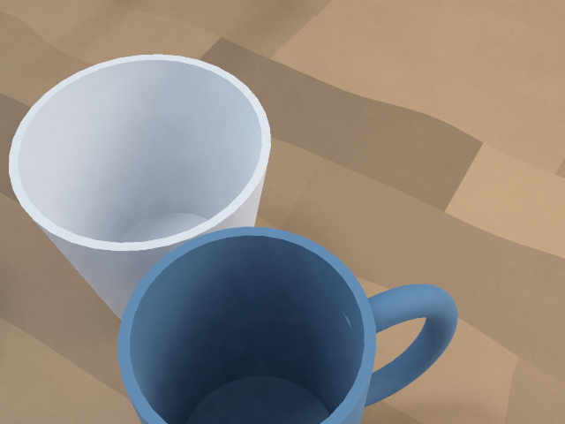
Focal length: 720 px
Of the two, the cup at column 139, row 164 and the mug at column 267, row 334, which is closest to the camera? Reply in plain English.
Looking at the cup at column 139, row 164 and the mug at column 267, row 334, the camera sits closer to the mug.
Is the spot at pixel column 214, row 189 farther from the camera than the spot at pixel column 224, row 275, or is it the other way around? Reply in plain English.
Of the pair the spot at pixel column 214, row 189 and the spot at pixel column 224, row 275, the one farther out is the spot at pixel column 214, row 189.
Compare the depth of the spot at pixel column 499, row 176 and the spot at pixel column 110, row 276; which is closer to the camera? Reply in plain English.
Between the spot at pixel column 110, row 276 and the spot at pixel column 499, row 176, the nearer to the camera turns out to be the spot at pixel column 110, row 276.
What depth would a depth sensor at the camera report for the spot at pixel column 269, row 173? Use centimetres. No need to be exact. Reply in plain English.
In camera coordinates, the spot at pixel column 269, row 173 has a depth of 34 cm.
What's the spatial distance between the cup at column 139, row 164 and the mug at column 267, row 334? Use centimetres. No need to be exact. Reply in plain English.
Taking depth into account, the cup at column 139, row 164 and the mug at column 267, row 334 are 10 cm apart.
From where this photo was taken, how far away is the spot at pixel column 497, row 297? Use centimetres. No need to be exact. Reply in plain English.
Measured from the camera, the spot at pixel column 497, row 297 is 30 cm away.
